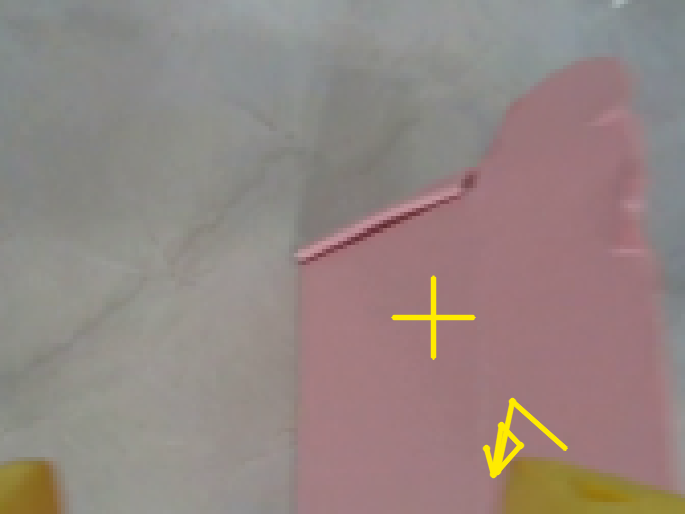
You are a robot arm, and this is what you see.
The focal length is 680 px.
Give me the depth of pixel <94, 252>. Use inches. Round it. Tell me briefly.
Roughly 8 inches.
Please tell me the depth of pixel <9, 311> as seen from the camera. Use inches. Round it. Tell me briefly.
Approximately 8 inches.
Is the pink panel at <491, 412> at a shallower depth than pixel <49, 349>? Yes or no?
Yes
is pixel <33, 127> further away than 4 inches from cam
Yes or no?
Yes
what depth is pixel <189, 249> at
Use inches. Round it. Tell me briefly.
Close to 9 inches.
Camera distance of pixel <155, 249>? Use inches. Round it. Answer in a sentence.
That's 9 inches.
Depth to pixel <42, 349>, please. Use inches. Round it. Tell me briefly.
8 inches, roughly.
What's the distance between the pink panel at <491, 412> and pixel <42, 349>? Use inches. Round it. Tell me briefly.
Around 5 inches, point to point.
